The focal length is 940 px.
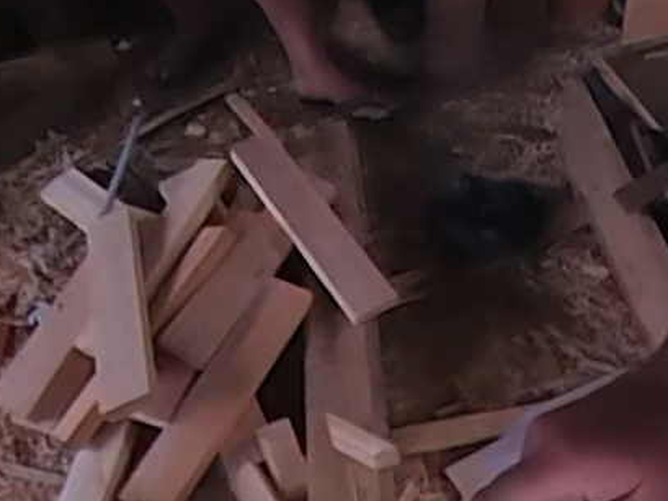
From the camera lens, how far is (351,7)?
1.746 meters

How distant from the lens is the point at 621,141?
4.377ft

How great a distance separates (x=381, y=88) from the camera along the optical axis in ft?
5.983

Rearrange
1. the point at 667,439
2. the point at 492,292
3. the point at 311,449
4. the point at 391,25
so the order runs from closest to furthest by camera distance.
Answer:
the point at 667,439
the point at 311,449
the point at 492,292
the point at 391,25

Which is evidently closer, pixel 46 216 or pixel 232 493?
pixel 232 493

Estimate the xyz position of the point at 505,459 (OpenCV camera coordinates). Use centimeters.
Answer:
(24.8, 30.0, 137.3)

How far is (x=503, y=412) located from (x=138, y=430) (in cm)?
54.8

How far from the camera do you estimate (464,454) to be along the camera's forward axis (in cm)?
140.4

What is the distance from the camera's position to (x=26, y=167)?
1.907 meters

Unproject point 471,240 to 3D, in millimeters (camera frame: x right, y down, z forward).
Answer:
(235, -18, 1602)

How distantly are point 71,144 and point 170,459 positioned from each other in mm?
814

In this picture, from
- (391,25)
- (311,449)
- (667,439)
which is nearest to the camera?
(667,439)

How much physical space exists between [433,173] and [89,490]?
77.1cm

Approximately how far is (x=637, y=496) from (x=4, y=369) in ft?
4.392

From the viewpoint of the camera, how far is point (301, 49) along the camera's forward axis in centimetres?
201.7

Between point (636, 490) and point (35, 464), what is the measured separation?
1.258 meters

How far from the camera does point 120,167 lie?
1.839 meters

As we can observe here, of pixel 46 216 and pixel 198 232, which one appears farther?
pixel 46 216

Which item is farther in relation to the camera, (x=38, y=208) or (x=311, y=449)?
(x=38, y=208)

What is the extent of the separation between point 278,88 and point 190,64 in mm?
187

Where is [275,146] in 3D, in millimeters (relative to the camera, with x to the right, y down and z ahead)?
(-105, -190, 1702)

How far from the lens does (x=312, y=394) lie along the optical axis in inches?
54.87

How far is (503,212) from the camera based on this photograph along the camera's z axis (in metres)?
1.619
